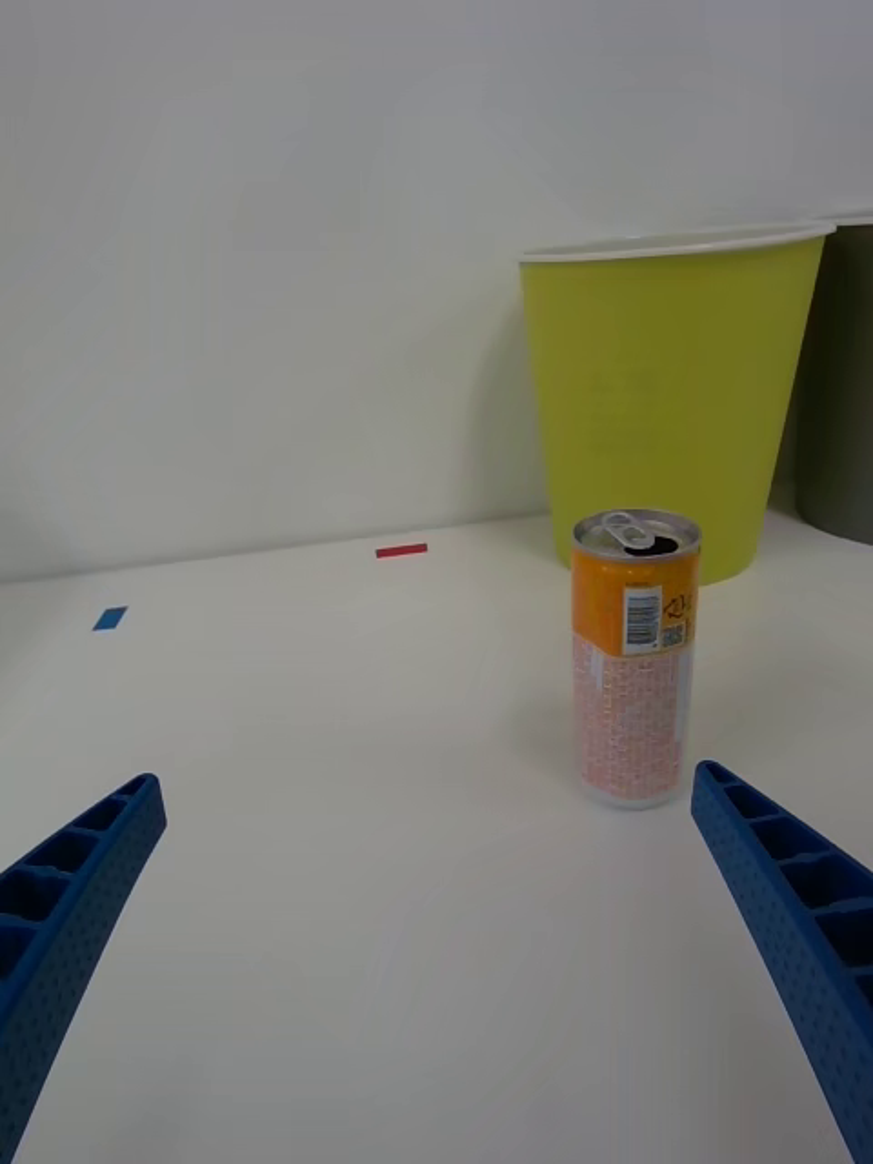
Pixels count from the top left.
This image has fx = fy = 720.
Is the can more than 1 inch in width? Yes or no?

Yes

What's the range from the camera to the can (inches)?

11.6 inches

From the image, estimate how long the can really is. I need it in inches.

5.3 inches

